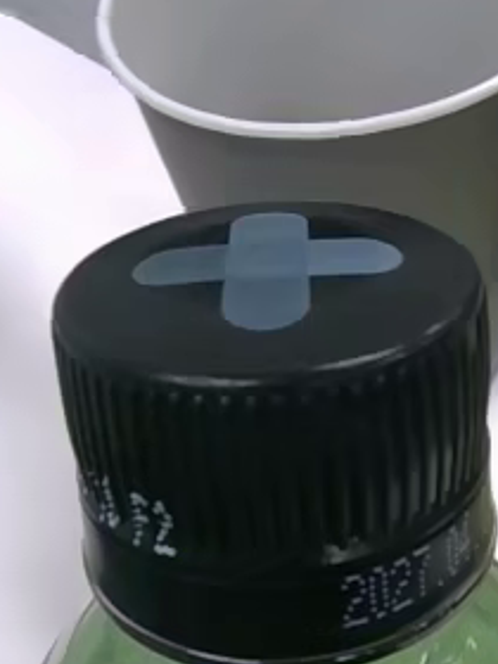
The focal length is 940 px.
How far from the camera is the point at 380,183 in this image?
0.369 meters

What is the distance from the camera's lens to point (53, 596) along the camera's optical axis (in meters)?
0.500

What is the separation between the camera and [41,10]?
76.57 inches

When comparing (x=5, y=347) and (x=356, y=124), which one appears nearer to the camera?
(x=356, y=124)

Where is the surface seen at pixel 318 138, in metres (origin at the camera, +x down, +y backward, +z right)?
(-0.069, -0.351, 0.026)

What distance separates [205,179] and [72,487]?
0.227 meters

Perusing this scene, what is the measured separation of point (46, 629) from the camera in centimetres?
48.8

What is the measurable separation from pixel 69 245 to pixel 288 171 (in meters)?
0.348

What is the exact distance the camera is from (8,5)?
6.189 feet

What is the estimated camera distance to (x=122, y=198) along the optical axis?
2.334ft

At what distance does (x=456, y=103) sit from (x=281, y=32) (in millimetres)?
207

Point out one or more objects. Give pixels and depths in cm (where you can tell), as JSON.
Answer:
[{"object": "bottle cap", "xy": [276, 401]}, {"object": "gray bin", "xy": [352, 67], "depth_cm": 55.1}]

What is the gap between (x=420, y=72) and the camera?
54.2 centimetres

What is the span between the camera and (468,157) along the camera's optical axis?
372 mm

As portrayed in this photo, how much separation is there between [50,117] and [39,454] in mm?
332

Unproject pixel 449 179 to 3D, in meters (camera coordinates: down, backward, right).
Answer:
(-0.060, -0.376, 0.079)
